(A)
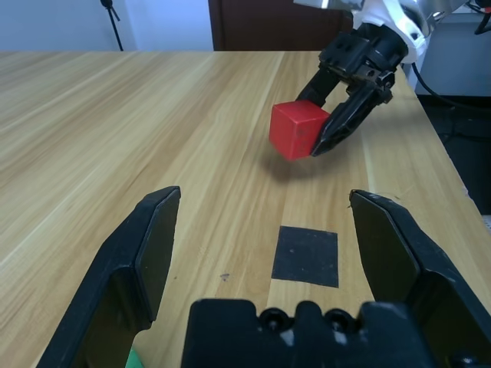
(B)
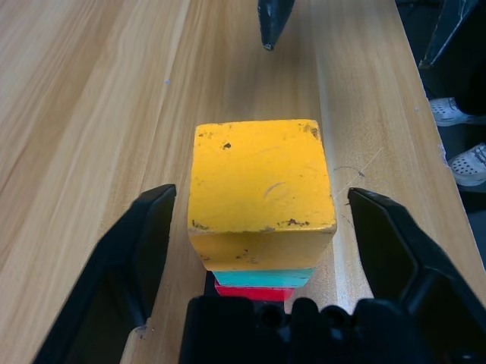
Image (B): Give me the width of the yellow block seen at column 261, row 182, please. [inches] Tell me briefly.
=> The yellow block seen at column 261, row 182: about 1.6 inches.
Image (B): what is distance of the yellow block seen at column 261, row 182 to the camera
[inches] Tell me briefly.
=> 3.4 inches.
